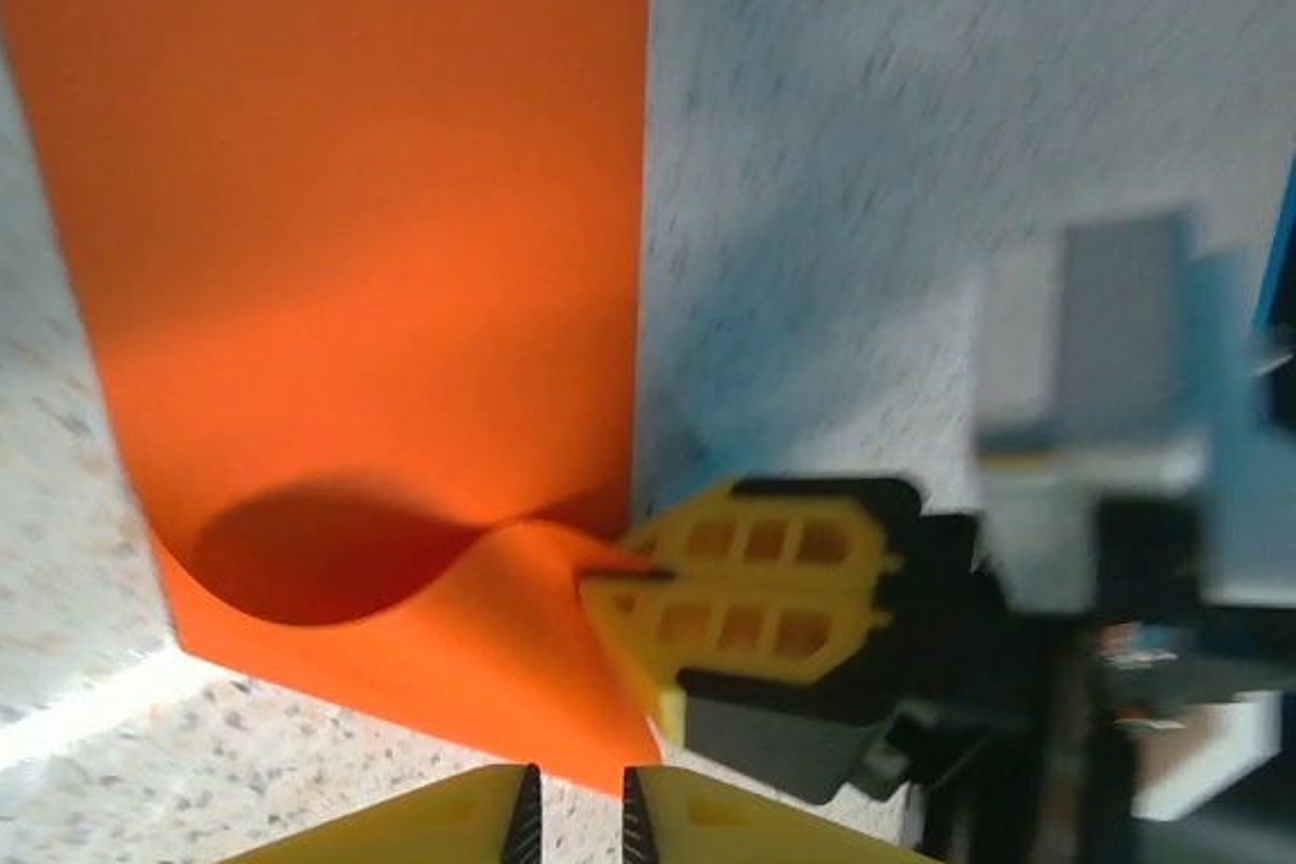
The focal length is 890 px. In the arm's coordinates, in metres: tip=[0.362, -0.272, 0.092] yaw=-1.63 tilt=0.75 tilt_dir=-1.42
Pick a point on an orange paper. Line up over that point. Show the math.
Orange paper: at (339, 168)
Where the gripper would land: (279, 579)
Offset right in the picture ≈ 0.017 m
Offset up in the picture ≈ 0.064 m
Picture right, in the arm's axes = (cos(yaw), sin(yaw)) = (cos(-1.63), sin(-1.63)) = (-0.059, -0.998)
Picture up, in the arm's axes = (-sin(yaw), cos(yaw)) = (0.998, -0.059)
Move = offset right · picture right + offset up · picture up = 0.017 · (-0.059, -0.998) + 0.064 · (0.998, -0.059) = (0.063, -0.021) m
New position = tip + move = (0.362, -0.272) + (0.063, -0.021) = (0.425, -0.293) m
Length of the move = √(0.063² + (-0.021)²) = 0.066 m
Lined up before the move (within 0.02 m)? 0.066 ≥ 0.02, so no
